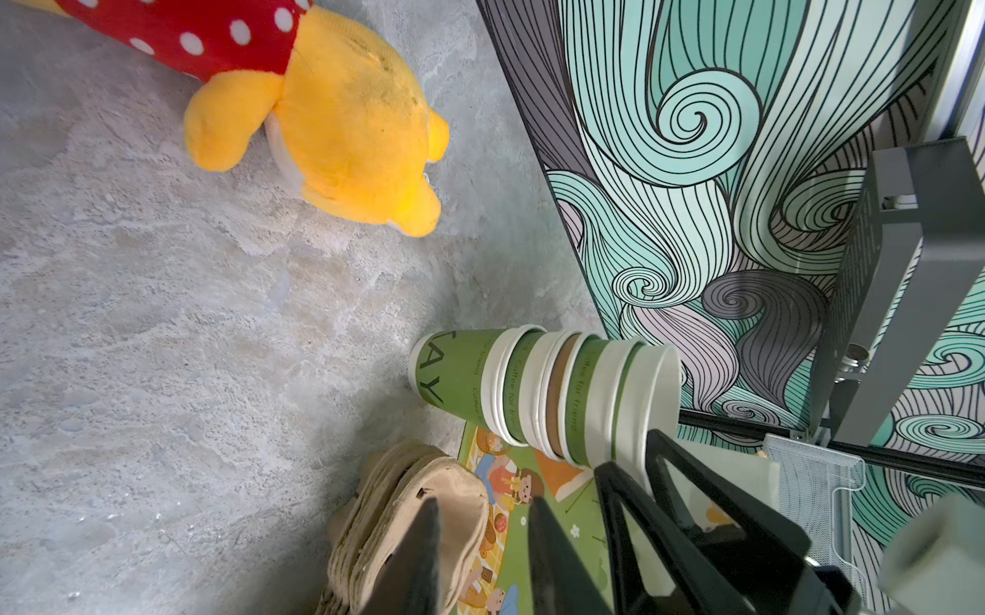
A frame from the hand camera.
Q1. To crop the brown cup carrier at (412,475) out of the photo while keeping the green cup at (449,355), which edge should you trim from: bottom or top? Return JSON.
A1. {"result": "bottom"}

Q2. Suppose the picture is rotated 180 degrees. Which side of the gripper would the brown cup carrier at (412,475) then be on, right or left? Return JSON.
A2. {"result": "right"}

